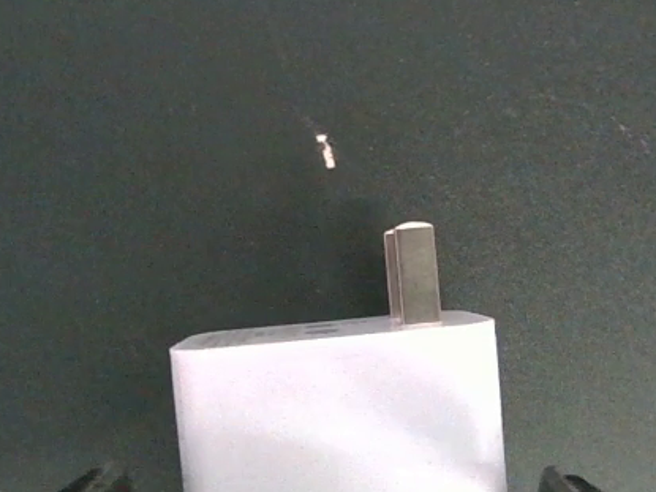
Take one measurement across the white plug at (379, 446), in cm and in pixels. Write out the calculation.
Actual size ≈ 4.8 cm
Endpoints: (182, 464), (502, 435)
Apparent size = √((502 - 182)² + (464 - 435)²) = 321 px
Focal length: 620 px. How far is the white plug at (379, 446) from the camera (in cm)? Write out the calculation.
Distance from the camera = focal length × actual size / apparent size = 620 × 4.8 / 321 = 9.3 cm
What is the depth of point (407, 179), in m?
0.118
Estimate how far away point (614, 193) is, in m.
0.120
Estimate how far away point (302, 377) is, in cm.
8.9
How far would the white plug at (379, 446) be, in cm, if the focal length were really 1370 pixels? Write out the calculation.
Distance from the camera = focal length × actual size / apparent size = 1370 × 4.8 / 321 = 20.5 cm
